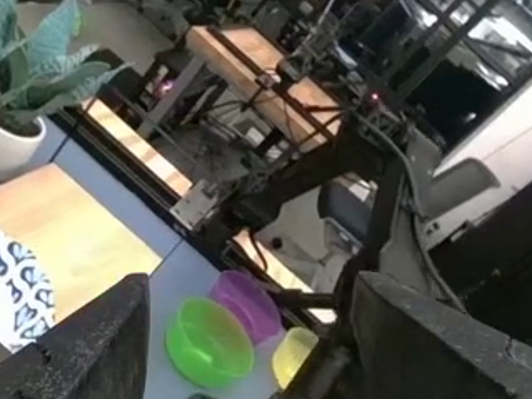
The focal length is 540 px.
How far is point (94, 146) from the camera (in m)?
0.91
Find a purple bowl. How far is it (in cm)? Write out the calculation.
Location: (237, 291)
Endpoints: (220, 274), (276, 334)
Apparent size = sqrt((276 - 220)^2 + (334 - 274)^2) = 82 px
True size ≈ 12.1 cm
Depth = focal length * true size / apparent size = 540 * 12.1 / 82 = 79.7 cm
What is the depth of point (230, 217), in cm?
87.7
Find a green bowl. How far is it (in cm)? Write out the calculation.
Location: (207, 341)
Endpoints: (177, 314), (241, 378)
Apparent size = sqrt((241 - 177)^2 + (378 - 314)^2) = 91 px
True size ≈ 11.1 cm
Depth = focal length * true size / apparent size = 540 * 11.1 / 91 = 65.9 cm
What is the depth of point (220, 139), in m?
2.89
